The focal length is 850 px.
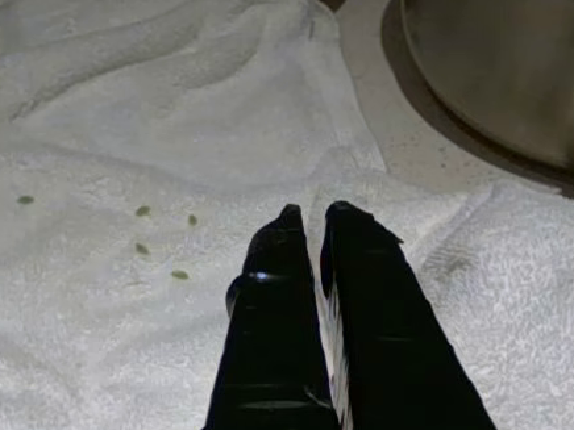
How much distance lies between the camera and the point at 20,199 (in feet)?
1.42

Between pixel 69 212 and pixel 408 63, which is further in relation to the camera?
pixel 408 63

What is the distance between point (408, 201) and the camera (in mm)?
385

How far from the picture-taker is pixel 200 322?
374 mm

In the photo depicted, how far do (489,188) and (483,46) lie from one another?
106 millimetres

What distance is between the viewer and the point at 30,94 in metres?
0.49

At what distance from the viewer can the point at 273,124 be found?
1.603 ft

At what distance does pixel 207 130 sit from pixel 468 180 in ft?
0.48

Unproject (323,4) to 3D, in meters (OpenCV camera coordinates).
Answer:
(0.024, -0.136, 0.568)

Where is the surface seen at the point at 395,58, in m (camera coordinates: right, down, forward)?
(0.069, -0.098, 0.551)

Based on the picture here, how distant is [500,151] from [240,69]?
0.16 m

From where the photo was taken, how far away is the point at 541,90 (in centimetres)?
42.1

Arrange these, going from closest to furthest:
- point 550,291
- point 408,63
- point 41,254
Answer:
point 550,291, point 41,254, point 408,63

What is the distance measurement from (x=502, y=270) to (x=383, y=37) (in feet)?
0.99

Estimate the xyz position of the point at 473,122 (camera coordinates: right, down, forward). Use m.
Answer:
(0.100, -0.049, 0.467)

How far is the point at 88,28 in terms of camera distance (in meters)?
0.53

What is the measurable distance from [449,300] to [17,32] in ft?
1.14

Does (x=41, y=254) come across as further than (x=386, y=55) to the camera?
No

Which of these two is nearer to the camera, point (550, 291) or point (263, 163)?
point (550, 291)

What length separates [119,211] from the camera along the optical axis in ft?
1.40

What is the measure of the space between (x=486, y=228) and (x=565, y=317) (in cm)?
4.5

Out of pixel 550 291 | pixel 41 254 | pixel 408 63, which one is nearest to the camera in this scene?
pixel 550 291

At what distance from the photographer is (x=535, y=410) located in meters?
0.28
